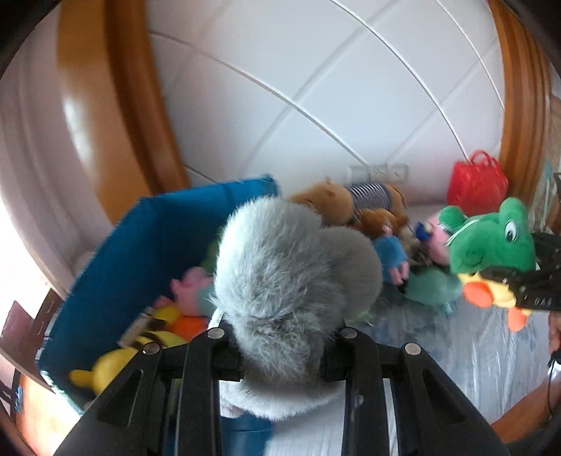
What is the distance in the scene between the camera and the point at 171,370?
2.46 inches

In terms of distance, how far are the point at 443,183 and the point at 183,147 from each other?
3.489 ft

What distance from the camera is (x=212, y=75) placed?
0.512 metres

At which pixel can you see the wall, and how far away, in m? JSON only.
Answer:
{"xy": [315, 87], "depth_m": 0.546}

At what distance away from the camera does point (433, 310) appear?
1.331 feet

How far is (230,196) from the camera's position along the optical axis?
462mm

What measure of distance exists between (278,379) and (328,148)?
723 mm

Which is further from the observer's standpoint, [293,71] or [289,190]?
[289,190]

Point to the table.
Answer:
(474, 368)

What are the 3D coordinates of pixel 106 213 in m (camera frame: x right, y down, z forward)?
(-0.682, -0.093, 0.644)

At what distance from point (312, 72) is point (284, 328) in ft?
2.292

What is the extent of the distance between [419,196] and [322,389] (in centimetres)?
93.9

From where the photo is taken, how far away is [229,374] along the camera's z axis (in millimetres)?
68

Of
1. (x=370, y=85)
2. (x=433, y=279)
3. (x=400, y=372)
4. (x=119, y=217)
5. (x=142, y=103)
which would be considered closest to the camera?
(x=400, y=372)

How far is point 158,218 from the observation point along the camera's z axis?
1.653 feet

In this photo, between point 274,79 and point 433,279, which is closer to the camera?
point 433,279

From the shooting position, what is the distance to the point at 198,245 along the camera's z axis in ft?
1.794

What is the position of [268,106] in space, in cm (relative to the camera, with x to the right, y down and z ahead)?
(-3.5, -41.0, 59.2)

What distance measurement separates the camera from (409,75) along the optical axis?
18.74 inches
